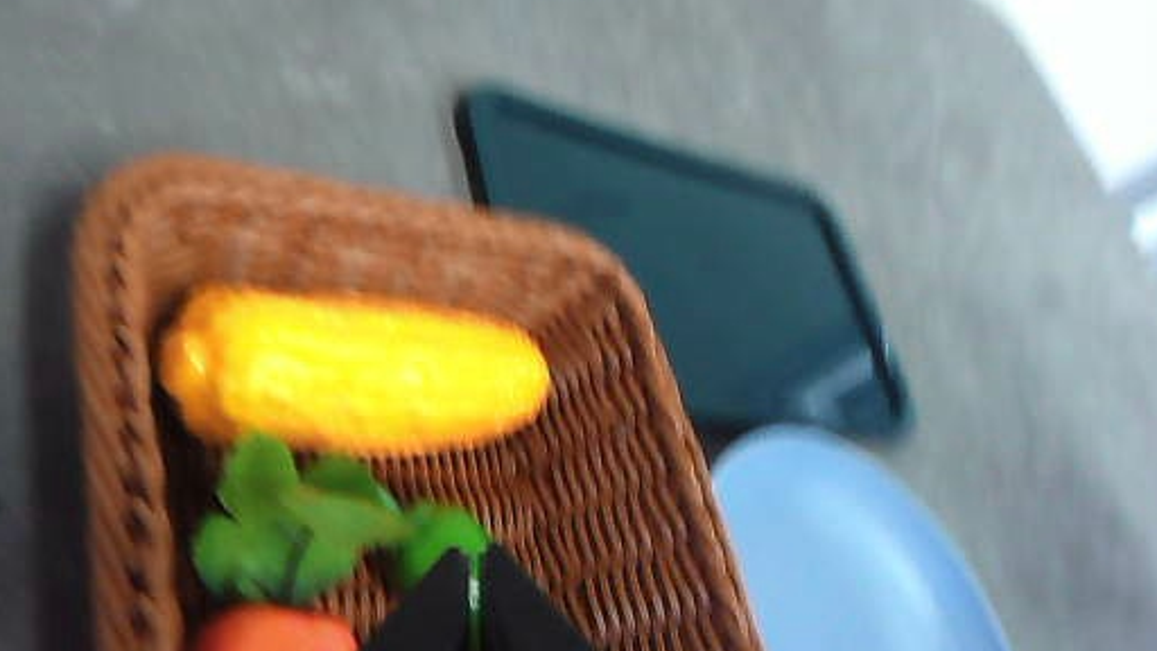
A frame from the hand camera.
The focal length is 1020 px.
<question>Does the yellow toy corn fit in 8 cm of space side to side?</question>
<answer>yes</answer>
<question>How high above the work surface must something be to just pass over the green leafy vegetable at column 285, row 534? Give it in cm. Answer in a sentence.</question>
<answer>Measured up from the work surface, the highest point of the green leafy vegetable at column 285, row 534 is at 7.8 cm.</answer>
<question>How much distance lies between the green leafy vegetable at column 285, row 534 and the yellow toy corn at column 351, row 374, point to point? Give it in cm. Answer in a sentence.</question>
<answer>A string stretched from the green leafy vegetable at column 285, row 534 to the yellow toy corn at column 351, row 374 would measure 4.9 cm.</answer>
